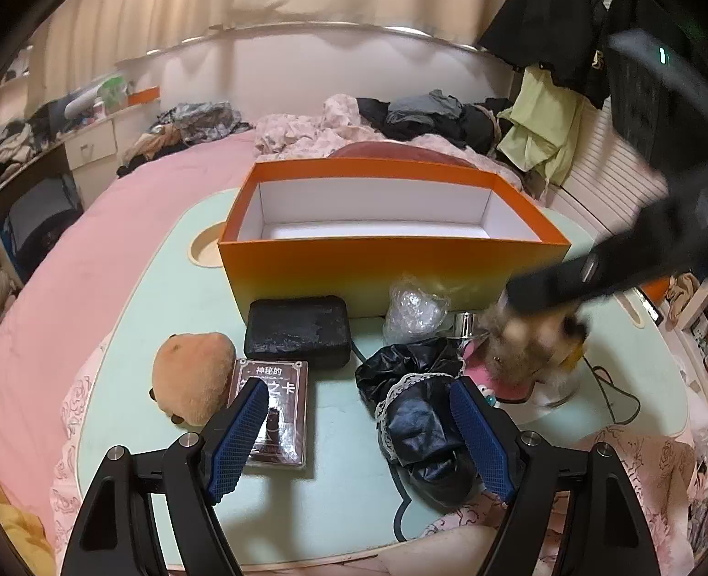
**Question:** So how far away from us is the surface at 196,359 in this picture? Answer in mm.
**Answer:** 127 millimeters

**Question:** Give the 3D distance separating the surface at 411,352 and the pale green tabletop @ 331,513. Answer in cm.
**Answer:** 9.4 centimeters

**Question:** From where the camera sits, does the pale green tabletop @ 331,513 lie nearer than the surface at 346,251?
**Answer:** yes

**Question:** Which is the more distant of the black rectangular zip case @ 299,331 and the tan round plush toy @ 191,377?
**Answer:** the black rectangular zip case

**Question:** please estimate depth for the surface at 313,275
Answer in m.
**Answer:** 0.161 meters

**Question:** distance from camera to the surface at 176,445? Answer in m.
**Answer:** 0.062 meters

